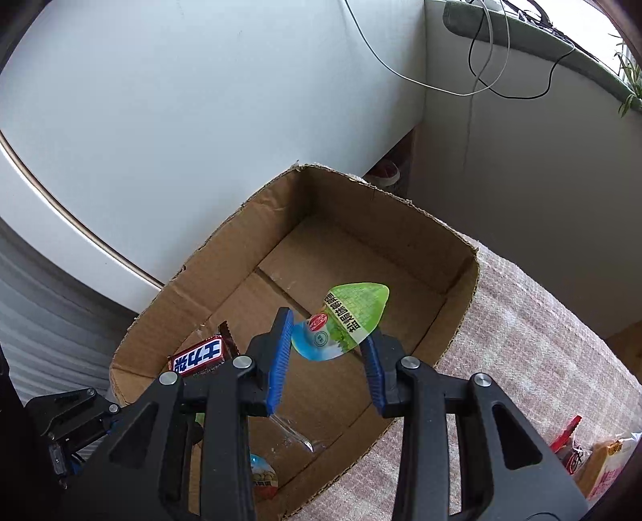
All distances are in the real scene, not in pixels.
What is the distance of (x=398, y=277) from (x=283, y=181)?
4.85 inches

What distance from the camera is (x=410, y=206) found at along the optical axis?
0.502 ft

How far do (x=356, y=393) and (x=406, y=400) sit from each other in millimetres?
107

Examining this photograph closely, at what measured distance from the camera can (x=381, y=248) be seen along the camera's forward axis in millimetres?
202

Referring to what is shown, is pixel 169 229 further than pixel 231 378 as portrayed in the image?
Yes

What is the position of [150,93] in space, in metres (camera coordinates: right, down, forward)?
(-0.130, -0.121, 0.124)

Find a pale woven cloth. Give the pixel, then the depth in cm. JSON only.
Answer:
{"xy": [522, 321], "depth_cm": 15.4}

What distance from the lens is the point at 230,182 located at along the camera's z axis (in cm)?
23.7

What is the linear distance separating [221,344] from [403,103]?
0.492 metres

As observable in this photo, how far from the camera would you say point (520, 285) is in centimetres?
16.8

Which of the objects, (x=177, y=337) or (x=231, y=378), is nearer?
(x=231, y=378)

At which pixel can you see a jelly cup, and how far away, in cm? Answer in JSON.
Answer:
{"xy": [341, 321], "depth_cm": 10.2}

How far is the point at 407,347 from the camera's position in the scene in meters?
0.164

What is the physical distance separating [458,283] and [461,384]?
10.3 centimetres

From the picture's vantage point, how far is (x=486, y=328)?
16.0cm

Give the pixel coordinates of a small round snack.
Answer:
(263, 477)

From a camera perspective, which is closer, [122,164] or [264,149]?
[122,164]

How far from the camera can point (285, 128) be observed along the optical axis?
0.252 m

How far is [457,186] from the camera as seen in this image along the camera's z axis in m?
0.557

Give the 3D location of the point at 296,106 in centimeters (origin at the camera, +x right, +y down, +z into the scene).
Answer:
(-2.8, -16.6, 24.4)
